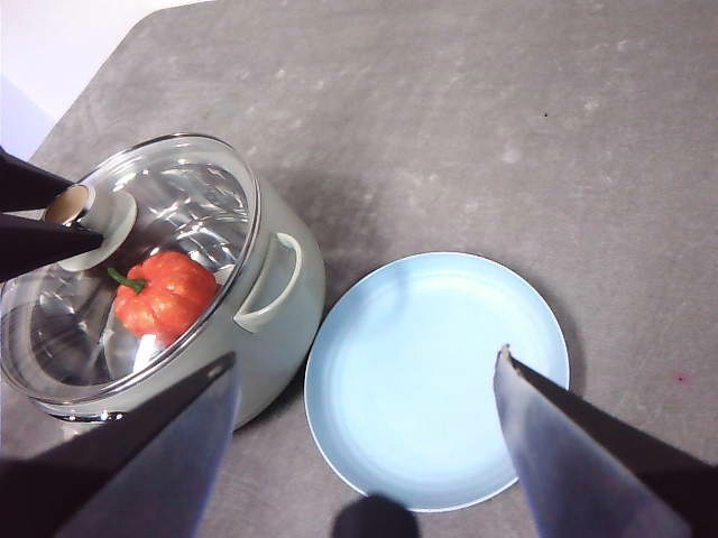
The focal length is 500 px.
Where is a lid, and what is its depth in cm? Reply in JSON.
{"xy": [191, 189], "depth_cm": 45.9}
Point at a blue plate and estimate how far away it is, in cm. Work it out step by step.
Position in the image: (402, 415)
Edge pixels: (369, 492), (495, 263)
Size in the image = sqrt((495 - 369)^2 + (492 - 263)^2) = 261 px
Actual size: about 19.4 cm
Depth = focal length * actual size / size in the image = 500 * 19.4 / 261 = 37.2 cm
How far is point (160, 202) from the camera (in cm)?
46.8
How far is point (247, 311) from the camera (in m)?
0.342
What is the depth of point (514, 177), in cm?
46.6
